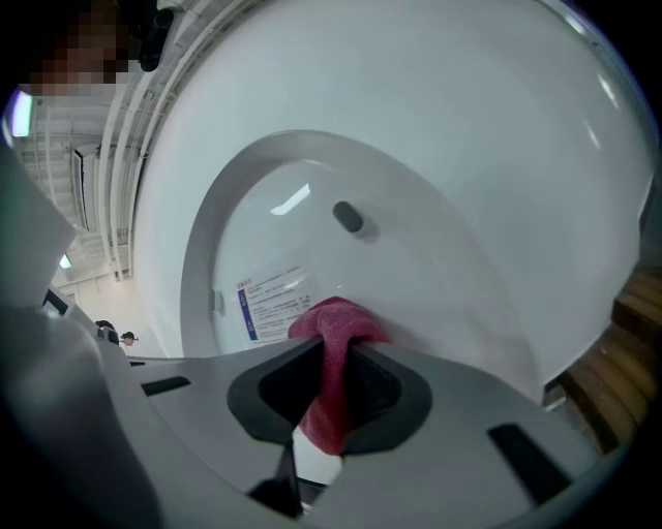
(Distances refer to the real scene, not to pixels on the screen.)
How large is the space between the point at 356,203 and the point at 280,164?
0.134m

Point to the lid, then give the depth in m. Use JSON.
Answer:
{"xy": [434, 288], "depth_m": 0.124}

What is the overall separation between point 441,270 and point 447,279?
0.010m

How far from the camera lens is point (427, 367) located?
0.058 meters

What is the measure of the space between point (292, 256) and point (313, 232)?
1.56 inches

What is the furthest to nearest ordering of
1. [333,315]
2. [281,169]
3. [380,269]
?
1. [281,169]
2. [380,269]
3. [333,315]

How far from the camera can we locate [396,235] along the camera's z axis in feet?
0.452

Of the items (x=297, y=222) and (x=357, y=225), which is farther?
(x=297, y=222)

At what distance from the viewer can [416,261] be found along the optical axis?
0.131 meters

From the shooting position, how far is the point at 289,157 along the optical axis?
18.3 cm

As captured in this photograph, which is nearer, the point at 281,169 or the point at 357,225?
the point at 357,225

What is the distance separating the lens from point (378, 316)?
14.3 cm

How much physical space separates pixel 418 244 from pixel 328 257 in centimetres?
9.0

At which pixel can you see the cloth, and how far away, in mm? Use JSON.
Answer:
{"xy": [330, 320], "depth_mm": 108}

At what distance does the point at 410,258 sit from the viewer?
0.437ft

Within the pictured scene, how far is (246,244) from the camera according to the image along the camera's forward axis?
0.711 ft

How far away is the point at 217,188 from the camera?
8.43 inches

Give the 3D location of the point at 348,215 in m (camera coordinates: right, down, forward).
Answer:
(0.014, -0.044, 0.142)

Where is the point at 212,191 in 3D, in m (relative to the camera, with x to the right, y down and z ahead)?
(-0.205, -0.120, 0.213)
